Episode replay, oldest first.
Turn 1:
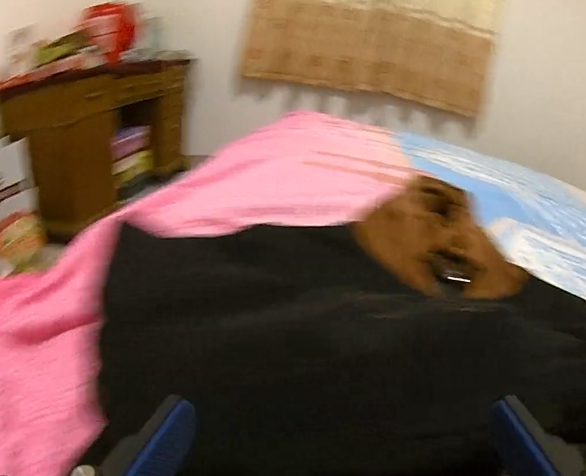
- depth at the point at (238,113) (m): 2.13
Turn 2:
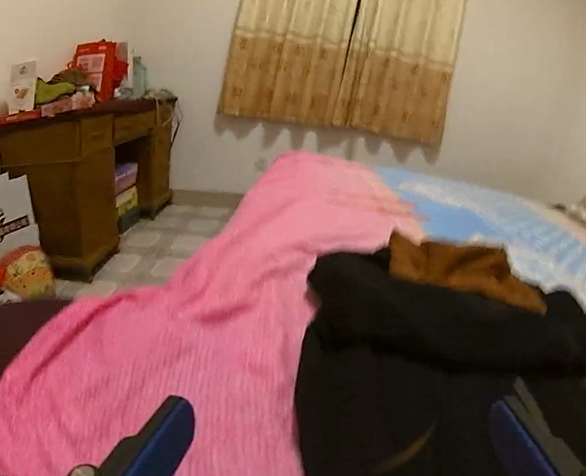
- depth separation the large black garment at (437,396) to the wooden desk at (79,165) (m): 1.02
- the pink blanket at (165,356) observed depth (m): 0.30
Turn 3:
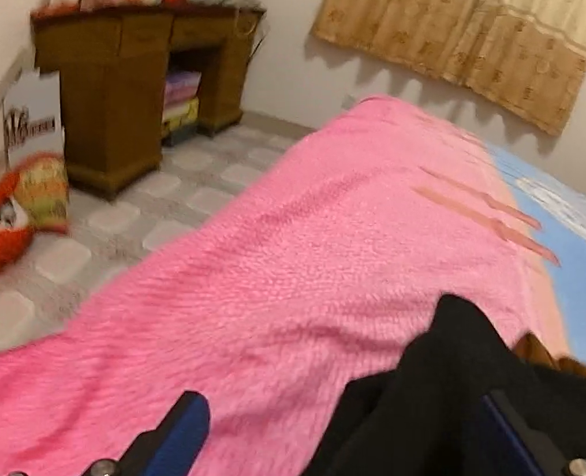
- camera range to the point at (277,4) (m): 1.74
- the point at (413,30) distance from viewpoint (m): 1.54
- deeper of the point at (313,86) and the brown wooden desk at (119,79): point at (313,86)
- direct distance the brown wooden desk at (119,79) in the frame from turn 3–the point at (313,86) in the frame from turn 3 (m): 1.15
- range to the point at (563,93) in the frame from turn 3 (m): 1.35
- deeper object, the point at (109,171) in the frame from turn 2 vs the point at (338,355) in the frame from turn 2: point at (109,171) in the frame from turn 2
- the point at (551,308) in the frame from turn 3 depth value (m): 0.34
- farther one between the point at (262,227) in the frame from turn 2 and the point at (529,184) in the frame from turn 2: point at (529,184) in the frame from turn 2
